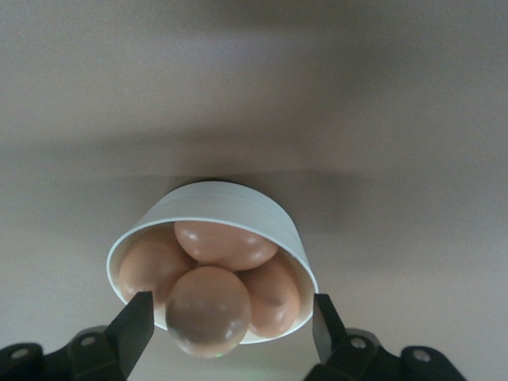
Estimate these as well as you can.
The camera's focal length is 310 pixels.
Q: How far is the white bowl @ column 230, row 206 from where the picture was taken (centimetres)?
A: Approximately 15.2 centimetres.
Q: The top egg @ column 209, row 311 — how wide is it in reality (centimetres)?
A: Approximately 4.2 centimetres.
